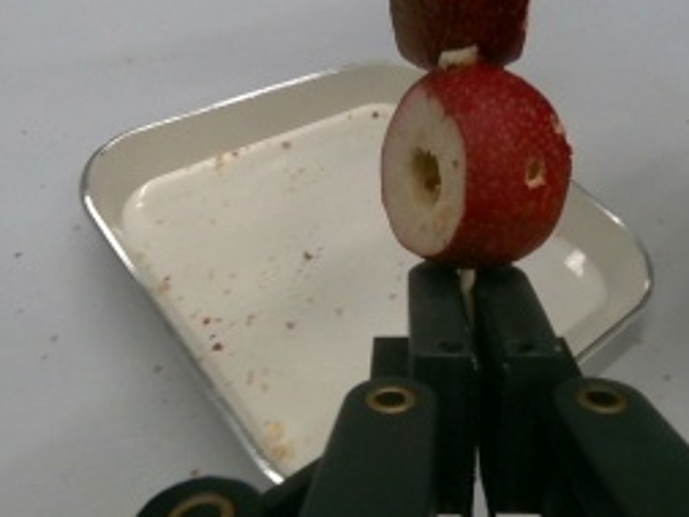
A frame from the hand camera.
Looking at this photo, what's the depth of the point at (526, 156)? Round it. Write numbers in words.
seven centimetres

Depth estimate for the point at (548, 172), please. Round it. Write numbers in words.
seven centimetres

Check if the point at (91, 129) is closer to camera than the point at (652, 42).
yes

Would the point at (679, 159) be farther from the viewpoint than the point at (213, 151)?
yes

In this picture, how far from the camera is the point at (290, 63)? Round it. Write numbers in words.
twenty-eight centimetres

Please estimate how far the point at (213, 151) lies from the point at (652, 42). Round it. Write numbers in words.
twenty-eight centimetres

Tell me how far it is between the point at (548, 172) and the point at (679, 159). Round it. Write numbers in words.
twenty-four centimetres

